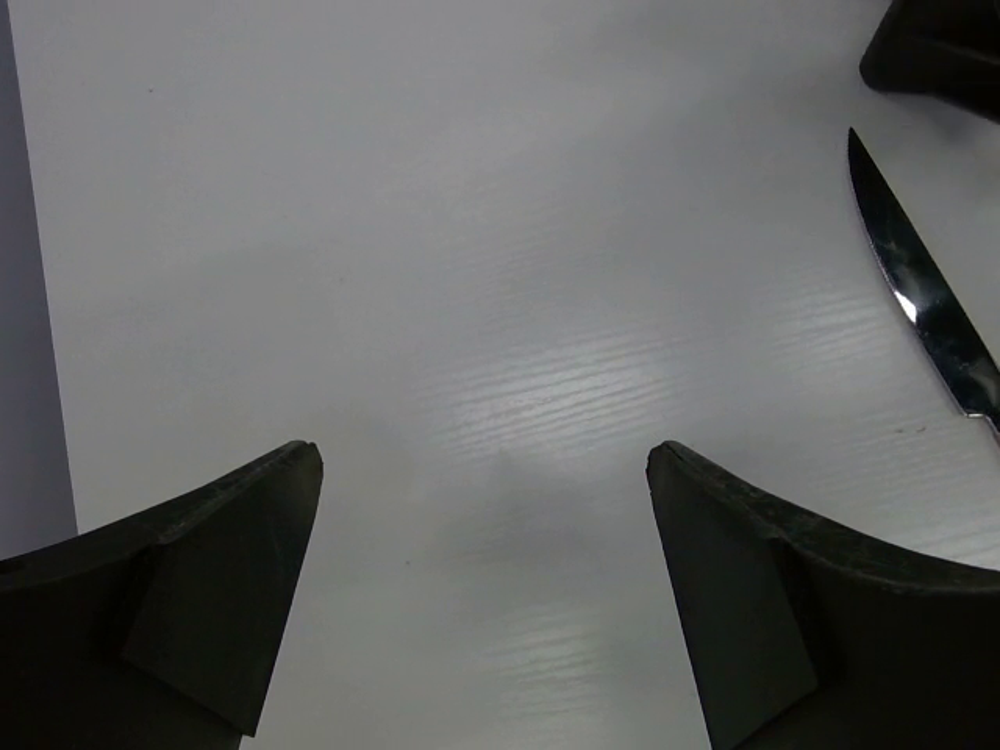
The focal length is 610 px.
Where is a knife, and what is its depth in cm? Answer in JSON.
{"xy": [957, 350], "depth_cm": 21.3}
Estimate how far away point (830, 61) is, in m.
0.231
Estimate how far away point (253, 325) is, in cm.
27.8
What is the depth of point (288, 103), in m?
0.284
